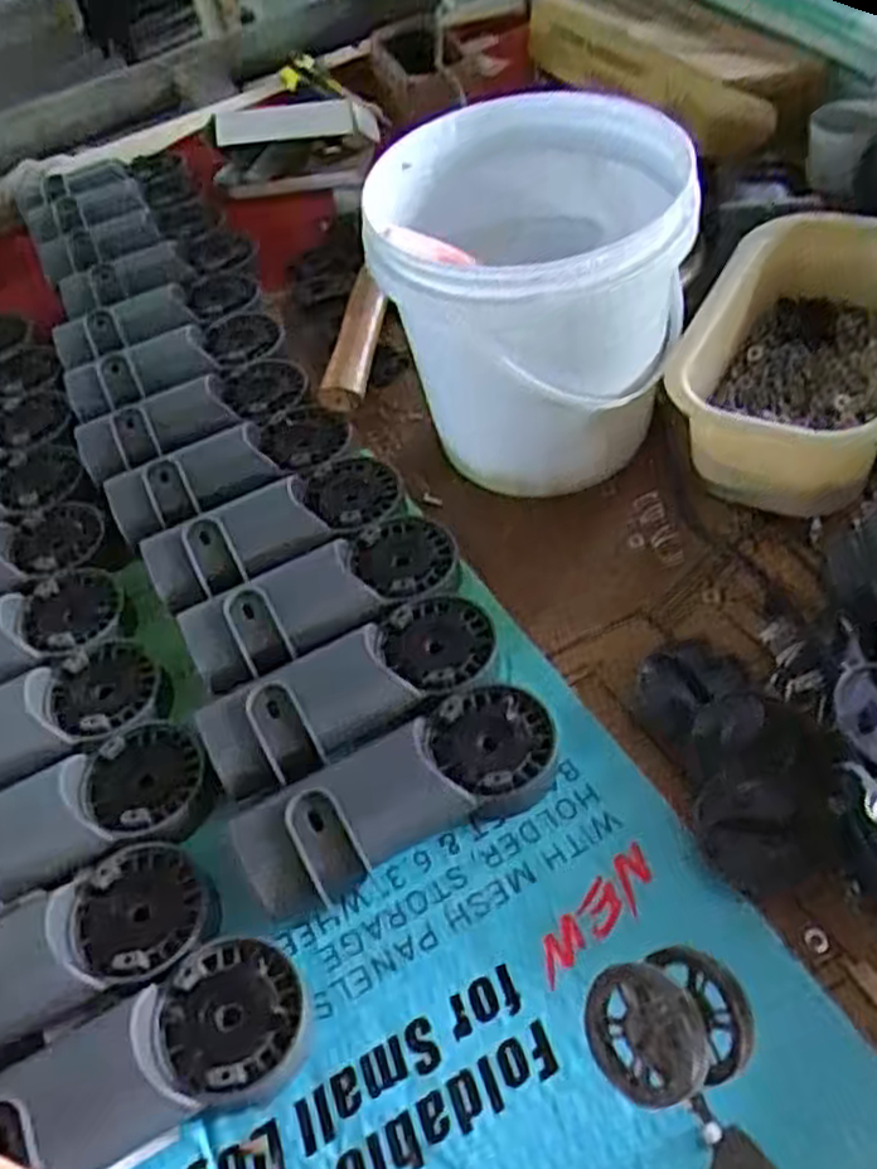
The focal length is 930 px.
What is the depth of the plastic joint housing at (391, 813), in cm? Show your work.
Endpoints: (243, 873), (554, 720)
Actual size ≈ 16.9 cm
Apparent size = √((554 - 243)² + (873 - 720)²) = 347 px
Distance = focal length × actual size / apparent size = 930 × 16.9 / 347 = 45.3 cm
